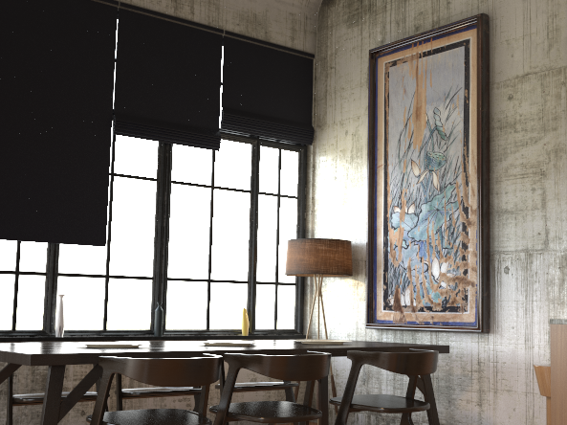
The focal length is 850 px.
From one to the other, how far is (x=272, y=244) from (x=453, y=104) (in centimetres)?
278

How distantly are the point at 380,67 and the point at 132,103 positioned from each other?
271 cm

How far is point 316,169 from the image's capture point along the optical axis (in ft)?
33.6

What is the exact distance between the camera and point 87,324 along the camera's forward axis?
8.52 metres

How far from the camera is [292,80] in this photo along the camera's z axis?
10190 mm

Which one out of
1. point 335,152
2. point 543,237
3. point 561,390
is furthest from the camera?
point 335,152

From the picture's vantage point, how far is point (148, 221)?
9.00 meters

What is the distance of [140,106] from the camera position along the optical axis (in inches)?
353

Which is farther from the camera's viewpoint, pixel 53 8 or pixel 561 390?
pixel 53 8

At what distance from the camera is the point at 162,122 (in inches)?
358

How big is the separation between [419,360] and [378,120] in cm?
371

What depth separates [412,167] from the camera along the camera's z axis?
29.0 feet

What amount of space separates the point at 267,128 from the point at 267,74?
2.16 feet

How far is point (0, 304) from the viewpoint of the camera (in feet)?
26.4

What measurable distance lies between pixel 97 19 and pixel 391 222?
367 cm

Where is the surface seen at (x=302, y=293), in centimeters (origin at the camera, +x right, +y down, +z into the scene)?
(23, 96, 1010)

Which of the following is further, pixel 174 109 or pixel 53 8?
pixel 174 109

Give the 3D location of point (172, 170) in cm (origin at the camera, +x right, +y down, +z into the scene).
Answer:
(-118, -45, 922)

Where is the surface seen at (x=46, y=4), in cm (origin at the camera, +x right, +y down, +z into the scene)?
(-228, -201, 844)

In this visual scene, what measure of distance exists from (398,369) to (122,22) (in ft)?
15.8

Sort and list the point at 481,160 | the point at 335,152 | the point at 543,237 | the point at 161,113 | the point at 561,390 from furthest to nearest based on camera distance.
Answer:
the point at 335,152 → the point at 161,113 → the point at 481,160 → the point at 543,237 → the point at 561,390

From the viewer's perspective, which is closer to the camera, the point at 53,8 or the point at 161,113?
the point at 53,8

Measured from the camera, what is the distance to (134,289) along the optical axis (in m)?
8.84
